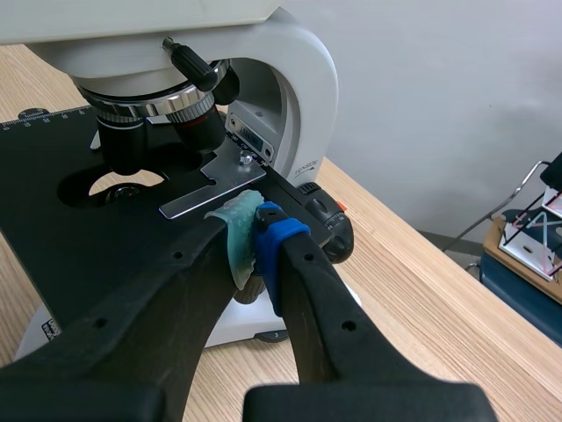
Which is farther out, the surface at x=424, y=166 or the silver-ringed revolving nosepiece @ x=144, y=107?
surface at x=424, y=166

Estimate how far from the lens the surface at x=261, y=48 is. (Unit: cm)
15.5

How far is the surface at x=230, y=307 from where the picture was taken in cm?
28.7

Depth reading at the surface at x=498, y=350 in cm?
39.8

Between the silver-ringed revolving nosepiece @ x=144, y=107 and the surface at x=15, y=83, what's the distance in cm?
51.5

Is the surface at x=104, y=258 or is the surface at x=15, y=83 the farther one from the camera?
surface at x=15, y=83

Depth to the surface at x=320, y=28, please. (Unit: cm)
100.4

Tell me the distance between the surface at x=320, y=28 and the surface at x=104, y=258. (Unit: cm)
103.4

